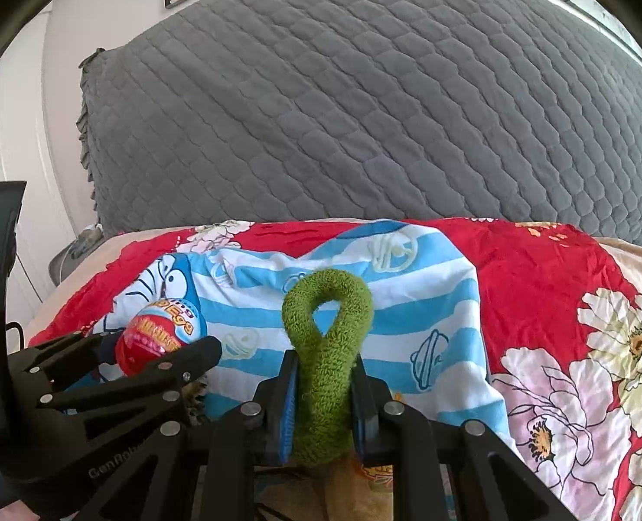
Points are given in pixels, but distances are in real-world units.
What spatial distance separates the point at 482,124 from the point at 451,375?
1.306 ft

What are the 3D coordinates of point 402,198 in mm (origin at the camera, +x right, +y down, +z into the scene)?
(127, -100, 399)

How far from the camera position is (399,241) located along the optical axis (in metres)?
0.183

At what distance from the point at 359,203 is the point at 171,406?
392 millimetres

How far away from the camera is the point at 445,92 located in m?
0.320

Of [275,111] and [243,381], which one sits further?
[275,111]

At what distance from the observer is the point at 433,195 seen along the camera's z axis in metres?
0.386

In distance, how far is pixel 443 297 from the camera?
16.5cm

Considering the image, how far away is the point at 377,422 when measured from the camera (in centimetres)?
6.8

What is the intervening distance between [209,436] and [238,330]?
0.154 metres

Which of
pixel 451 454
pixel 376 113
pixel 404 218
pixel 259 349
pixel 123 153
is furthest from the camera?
pixel 123 153

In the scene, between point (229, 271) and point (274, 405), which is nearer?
point (274, 405)

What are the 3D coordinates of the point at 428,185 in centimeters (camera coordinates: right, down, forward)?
(16.8, -12.2, 38.3)

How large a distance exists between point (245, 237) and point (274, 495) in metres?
0.334

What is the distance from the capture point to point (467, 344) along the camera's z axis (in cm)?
11.3

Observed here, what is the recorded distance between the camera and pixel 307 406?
0.088 m

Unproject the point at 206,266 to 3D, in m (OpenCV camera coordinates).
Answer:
(-0.110, 0.004, 0.240)

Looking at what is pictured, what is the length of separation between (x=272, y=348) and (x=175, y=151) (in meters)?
0.461

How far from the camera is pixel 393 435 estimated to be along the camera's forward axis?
0.213 feet

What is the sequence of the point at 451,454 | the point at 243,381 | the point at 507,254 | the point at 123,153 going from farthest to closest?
1. the point at 123,153
2. the point at 507,254
3. the point at 243,381
4. the point at 451,454

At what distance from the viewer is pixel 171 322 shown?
0.435ft

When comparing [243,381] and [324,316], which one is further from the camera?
[324,316]

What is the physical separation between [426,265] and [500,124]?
34.5 centimetres
